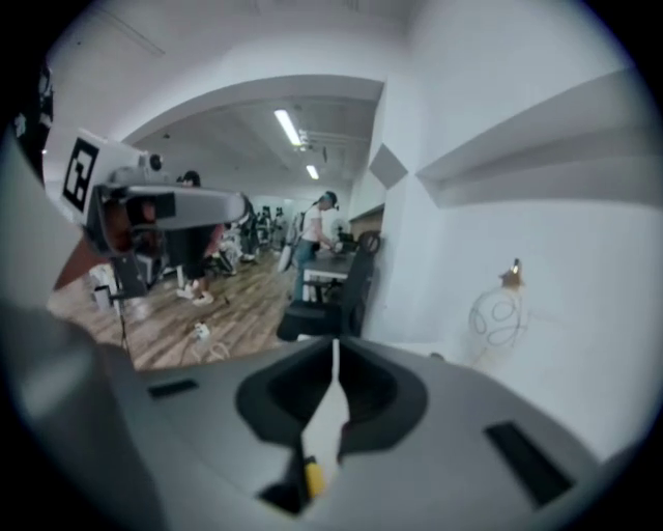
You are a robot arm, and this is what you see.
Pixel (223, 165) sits 4.81 meters from the camera.
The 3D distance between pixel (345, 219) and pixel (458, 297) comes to 5.58 meters.
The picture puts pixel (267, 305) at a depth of 2.14 meters.
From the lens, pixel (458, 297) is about 0.53 meters away.
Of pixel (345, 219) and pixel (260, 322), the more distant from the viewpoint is pixel (345, 219).
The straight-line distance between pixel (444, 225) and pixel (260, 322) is 2.02 meters.
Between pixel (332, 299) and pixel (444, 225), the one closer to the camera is pixel (444, 225).
